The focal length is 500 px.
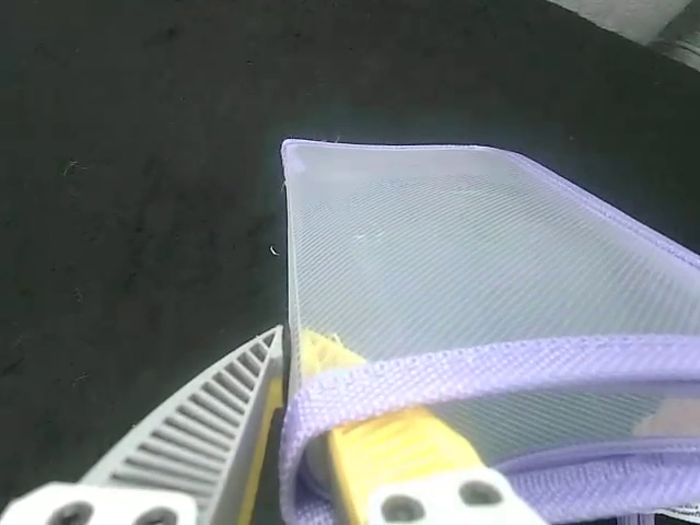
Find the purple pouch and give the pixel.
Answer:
(459,275)

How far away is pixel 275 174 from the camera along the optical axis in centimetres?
30.5

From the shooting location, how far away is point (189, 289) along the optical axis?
27.9 centimetres

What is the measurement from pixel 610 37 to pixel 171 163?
32.5cm

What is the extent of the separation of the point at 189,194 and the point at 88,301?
0.271 ft

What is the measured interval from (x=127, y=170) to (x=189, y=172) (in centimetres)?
3.8

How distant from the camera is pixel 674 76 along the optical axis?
360 millimetres

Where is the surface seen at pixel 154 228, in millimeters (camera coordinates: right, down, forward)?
(-106, -16, 290)

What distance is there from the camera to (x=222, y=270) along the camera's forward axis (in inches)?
11.14

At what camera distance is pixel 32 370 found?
26.9cm

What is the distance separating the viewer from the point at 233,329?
273mm

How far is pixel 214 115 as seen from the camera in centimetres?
31.4

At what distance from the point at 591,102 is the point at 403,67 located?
0.13m

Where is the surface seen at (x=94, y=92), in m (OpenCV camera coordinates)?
(-0.155, -0.104, 0.319)

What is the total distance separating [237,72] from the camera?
327 mm
